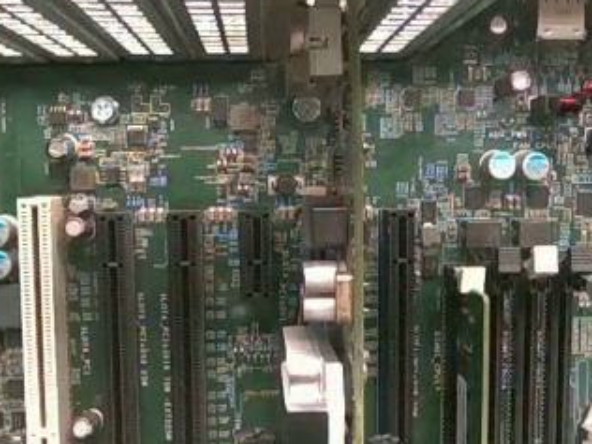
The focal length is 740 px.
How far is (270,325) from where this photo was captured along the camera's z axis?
0.219 m

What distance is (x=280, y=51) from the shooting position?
0.195 metres

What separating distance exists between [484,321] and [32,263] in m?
0.122

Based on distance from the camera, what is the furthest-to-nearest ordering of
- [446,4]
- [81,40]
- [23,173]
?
1. [23,173]
2. [81,40]
3. [446,4]

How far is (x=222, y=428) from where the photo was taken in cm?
22.1

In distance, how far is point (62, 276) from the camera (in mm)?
210

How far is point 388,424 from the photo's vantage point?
22.0 centimetres

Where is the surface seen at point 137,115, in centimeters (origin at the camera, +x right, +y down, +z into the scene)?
(-4.6, -3.1, 21.3)

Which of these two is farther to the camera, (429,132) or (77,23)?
(429,132)

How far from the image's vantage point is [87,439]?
8.55 inches

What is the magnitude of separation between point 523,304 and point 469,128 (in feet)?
0.177

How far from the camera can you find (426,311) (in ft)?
0.725

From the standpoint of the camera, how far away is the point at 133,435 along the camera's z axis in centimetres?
21.8

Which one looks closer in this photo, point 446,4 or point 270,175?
point 446,4

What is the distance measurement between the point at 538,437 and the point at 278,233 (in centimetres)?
10.0

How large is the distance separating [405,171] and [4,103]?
118 millimetres

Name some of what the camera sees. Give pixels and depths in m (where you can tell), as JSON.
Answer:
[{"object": "gpu", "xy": [313, 392]}, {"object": "motherboard", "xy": [222, 148], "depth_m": 0.215}]

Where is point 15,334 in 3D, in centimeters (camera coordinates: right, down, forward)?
(-8.3, 3.3, 21.6)
